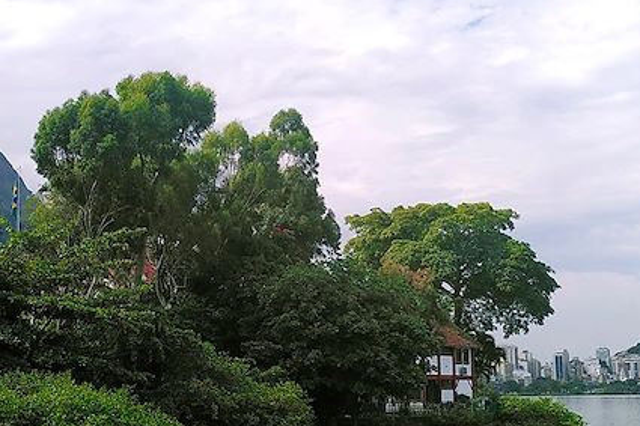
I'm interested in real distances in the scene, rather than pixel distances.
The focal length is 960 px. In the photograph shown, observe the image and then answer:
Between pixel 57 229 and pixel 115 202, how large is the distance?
3128mm

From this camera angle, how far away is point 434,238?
47299mm

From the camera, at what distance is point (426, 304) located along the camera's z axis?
128 feet

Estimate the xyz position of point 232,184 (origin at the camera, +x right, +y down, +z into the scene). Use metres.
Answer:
(-3.12, -1.02, 34.39)

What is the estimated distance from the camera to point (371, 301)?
32023mm

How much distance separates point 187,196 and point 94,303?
8611 millimetres

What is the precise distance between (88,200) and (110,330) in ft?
20.3

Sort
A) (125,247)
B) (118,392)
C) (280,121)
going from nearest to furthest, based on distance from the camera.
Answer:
(118,392), (125,247), (280,121)

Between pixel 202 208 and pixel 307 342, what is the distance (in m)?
5.94

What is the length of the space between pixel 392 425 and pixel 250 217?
9.31 m

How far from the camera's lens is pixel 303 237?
38.3m

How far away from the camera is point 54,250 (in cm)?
2582

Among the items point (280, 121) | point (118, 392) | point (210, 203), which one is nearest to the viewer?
point (118, 392)

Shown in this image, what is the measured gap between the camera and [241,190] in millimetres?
34628

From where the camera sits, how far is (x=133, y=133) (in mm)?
28616

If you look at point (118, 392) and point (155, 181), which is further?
point (155, 181)

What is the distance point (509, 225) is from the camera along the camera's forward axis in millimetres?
49727

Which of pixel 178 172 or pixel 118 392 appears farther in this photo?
pixel 178 172

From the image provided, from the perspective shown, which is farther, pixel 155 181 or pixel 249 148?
pixel 249 148

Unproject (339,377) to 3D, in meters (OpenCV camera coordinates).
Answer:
(0.64, 5.37, 31.38)

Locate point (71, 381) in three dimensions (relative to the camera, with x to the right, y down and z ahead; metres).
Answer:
(-5.40, 3.67, 21.02)

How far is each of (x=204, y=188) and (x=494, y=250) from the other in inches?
786

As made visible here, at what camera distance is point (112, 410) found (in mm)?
19946
